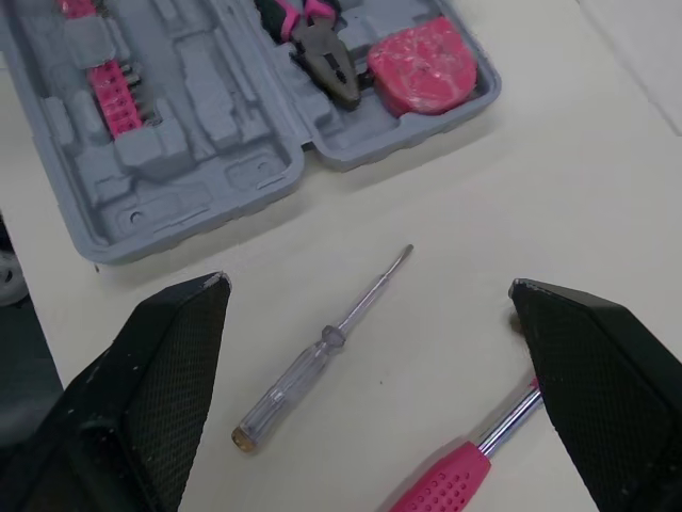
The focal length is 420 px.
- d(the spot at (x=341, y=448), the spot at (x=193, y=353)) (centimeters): 14.3
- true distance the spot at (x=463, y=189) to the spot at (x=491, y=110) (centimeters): 5.9
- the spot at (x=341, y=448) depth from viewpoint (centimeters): 19.7
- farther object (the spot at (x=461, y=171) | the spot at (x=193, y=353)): spot at (x=461, y=171)
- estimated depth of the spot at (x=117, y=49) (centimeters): 22.2
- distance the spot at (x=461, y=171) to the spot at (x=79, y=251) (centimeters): 20.2
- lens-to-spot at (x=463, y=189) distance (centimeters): 23.9
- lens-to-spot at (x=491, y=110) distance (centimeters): 25.5
